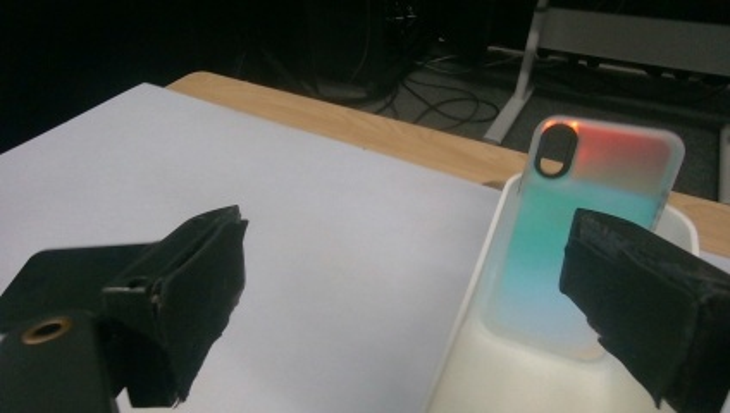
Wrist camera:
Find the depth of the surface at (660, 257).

around 70mm

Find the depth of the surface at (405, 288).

around 289mm

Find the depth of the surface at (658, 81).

around 1680mm

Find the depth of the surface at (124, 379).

around 66mm

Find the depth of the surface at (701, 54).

around 1205mm

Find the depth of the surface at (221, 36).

around 1428mm

